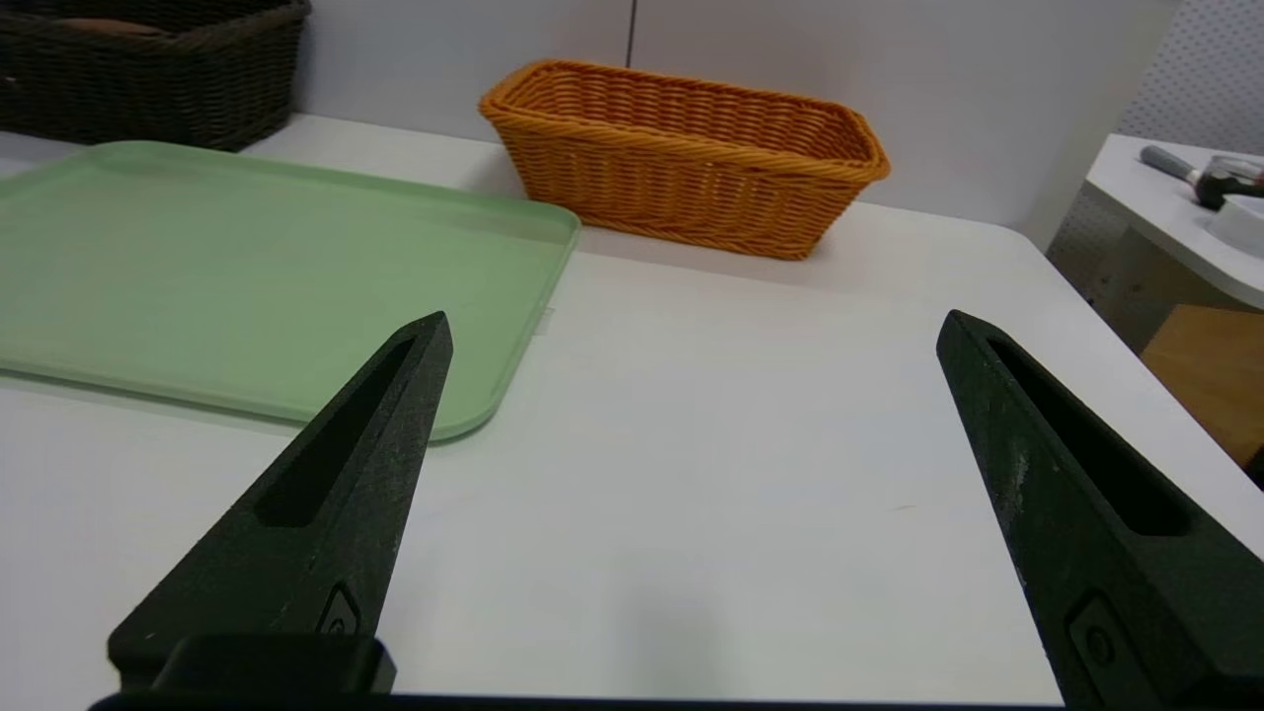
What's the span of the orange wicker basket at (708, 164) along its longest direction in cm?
~25.2 cm
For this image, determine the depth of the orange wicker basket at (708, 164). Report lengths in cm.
~43.5 cm
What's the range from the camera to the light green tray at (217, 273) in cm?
~37.9 cm
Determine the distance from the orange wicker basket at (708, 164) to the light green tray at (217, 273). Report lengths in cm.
~31.4 cm
